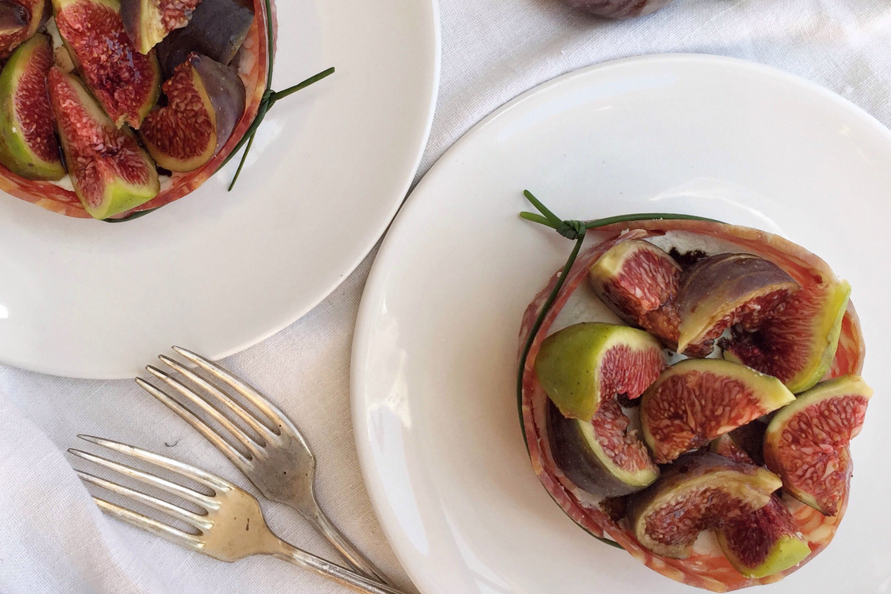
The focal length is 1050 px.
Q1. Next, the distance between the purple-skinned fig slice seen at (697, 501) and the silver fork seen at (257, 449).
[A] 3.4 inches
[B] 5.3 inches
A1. B

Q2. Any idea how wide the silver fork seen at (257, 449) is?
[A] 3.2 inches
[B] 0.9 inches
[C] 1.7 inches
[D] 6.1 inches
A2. B

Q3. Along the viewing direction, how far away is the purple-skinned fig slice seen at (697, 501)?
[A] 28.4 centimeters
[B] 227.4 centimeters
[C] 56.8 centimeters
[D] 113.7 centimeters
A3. A

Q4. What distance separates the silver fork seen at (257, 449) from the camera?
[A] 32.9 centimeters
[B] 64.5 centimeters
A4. A

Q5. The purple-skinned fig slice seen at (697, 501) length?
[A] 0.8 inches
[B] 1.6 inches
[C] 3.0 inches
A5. B

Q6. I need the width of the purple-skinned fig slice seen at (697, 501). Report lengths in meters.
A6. 0.020 meters.

